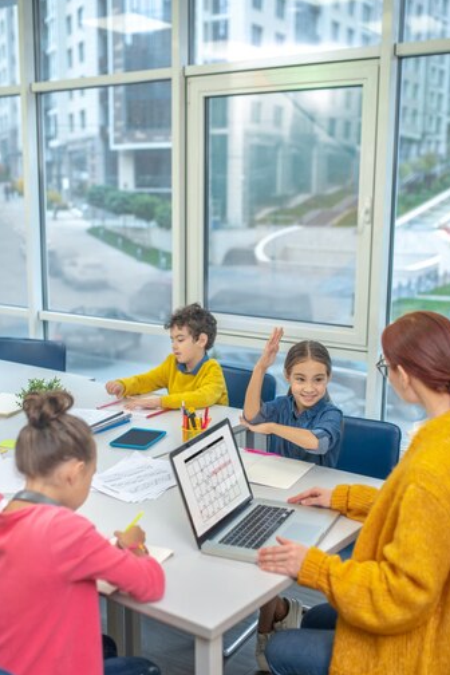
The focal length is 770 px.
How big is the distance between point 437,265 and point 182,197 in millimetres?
1690

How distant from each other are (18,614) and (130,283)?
3913mm

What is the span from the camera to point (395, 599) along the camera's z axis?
5.28ft

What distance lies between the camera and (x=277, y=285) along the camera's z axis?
4701mm

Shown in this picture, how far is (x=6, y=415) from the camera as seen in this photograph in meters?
3.29

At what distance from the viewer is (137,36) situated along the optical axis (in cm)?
504

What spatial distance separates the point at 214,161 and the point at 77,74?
130 cm

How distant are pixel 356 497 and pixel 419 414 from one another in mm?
2120

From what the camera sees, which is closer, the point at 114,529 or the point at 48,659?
the point at 48,659

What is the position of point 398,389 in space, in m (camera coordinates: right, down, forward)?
(0.41, 0.12, 1.82)

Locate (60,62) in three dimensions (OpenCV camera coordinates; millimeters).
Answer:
(-1150, -1928, 5482)

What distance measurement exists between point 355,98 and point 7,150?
2.90m

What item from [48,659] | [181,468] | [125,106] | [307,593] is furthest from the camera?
[125,106]

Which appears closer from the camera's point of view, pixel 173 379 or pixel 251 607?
pixel 251 607

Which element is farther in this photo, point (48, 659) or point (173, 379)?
point (173, 379)

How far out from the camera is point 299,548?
1.88m

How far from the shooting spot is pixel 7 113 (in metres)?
5.82

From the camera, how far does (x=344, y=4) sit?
13.8 ft

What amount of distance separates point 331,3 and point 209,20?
838 mm

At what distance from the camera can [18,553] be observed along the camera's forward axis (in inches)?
62.5

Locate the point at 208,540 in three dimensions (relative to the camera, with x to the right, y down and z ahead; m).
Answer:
(-0.04, 0.54, 2.04)

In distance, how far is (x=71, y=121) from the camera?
552 centimetres

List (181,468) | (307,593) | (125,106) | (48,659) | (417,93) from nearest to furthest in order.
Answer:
(48,659) → (181,468) → (307,593) → (417,93) → (125,106)
